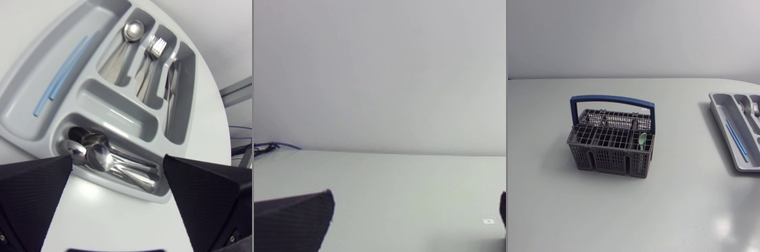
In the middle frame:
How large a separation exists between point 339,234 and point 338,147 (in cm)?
45.5

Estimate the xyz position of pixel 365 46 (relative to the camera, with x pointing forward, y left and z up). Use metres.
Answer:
(0.758, 0.045, 0.230)

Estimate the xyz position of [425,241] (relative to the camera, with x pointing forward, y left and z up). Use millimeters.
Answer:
(378, -65, -175)

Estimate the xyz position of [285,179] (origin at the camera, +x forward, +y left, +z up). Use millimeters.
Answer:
(605, 225, -124)

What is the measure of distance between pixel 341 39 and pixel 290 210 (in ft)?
2.442

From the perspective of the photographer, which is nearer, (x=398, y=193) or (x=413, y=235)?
(x=413, y=235)

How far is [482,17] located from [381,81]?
1.156ft

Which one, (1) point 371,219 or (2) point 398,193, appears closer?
(1) point 371,219

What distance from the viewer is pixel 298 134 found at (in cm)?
84.3

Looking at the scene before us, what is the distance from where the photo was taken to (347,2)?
73.5 cm

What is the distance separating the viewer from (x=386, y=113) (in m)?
0.796

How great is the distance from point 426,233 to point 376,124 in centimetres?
45.2

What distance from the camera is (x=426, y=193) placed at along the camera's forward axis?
1.783ft

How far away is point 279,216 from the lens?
7.1 cm

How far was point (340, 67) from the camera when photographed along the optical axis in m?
0.781

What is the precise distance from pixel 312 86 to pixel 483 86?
0.510 metres

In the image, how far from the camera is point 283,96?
0.822m

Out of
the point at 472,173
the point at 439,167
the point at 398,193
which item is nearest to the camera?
the point at 398,193

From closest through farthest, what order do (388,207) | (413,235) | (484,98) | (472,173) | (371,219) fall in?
(413,235) < (371,219) < (388,207) < (472,173) < (484,98)

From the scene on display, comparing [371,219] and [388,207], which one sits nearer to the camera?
[371,219]

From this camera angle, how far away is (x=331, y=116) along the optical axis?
81.8 centimetres

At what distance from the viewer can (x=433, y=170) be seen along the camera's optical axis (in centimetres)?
67.4

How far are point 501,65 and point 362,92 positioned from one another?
42.0 centimetres
